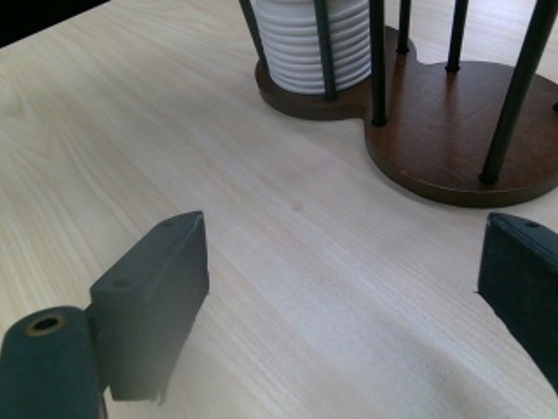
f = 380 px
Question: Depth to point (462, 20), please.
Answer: 7.7 inches

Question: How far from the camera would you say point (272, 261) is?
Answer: 6.7 inches

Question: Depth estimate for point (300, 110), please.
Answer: 8.9 inches

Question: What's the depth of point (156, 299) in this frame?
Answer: 2.6 inches

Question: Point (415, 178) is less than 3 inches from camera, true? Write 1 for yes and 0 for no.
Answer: 0

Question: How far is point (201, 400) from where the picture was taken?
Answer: 5.4 inches

